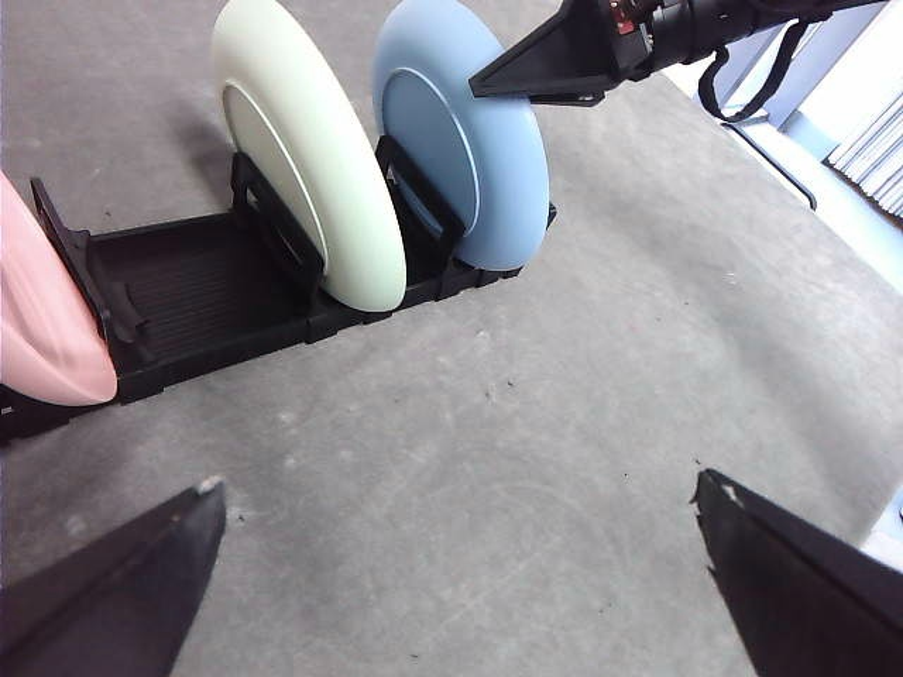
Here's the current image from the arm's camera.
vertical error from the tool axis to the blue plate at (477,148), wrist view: 0.043 metres up.
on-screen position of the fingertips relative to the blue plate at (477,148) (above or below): Below.
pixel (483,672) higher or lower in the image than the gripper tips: Lower.
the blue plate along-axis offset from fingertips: 0.302 metres.
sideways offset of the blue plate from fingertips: 0.008 metres to the right.
